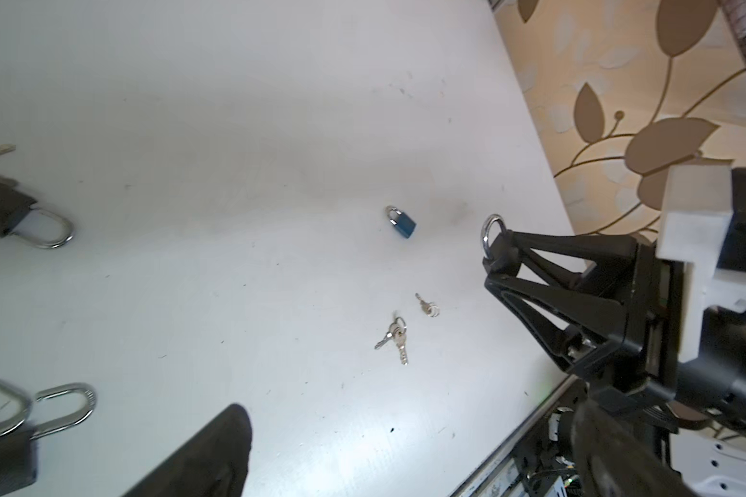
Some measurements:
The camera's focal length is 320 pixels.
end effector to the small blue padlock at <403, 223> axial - 0.321 m
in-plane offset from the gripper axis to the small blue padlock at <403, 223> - left 0.009 m and down 0.081 m
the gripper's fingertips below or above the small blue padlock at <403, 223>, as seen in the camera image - below
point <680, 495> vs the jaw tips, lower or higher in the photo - lower
